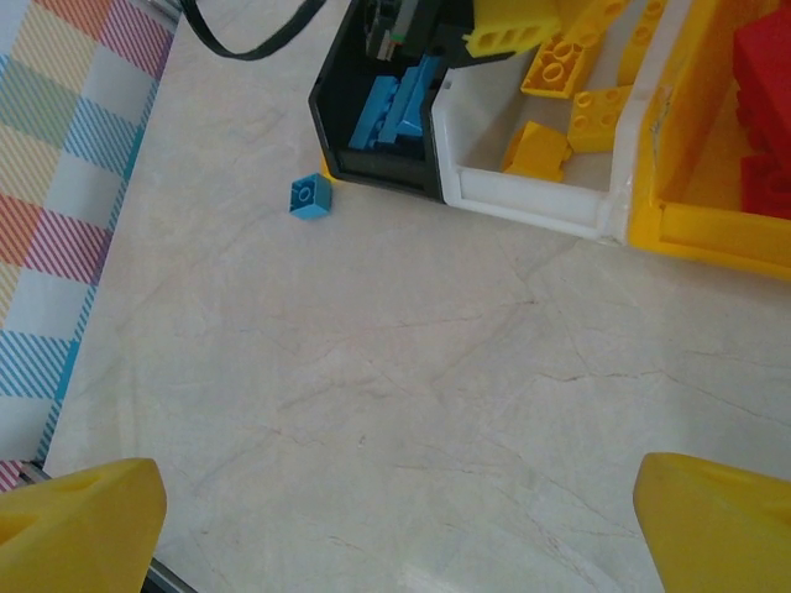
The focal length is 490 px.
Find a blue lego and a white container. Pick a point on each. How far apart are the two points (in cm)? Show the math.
Blue lego: at (312, 192), depth: about 43.1 cm
White container: at (478, 111), depth: about 31.1 cm
Offset in the image plane: about 12.9 cm
Depth offset = 43.1 - 31.1 = 12.0 cm
Straight-line distance = sqrt(offset in the image plane^2 + depth offset^2) = sqrt(12.9^2 + 12.0^2) = 17.6 cm
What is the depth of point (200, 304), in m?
0.52
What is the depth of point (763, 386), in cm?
23.2
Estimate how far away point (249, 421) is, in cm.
43.3
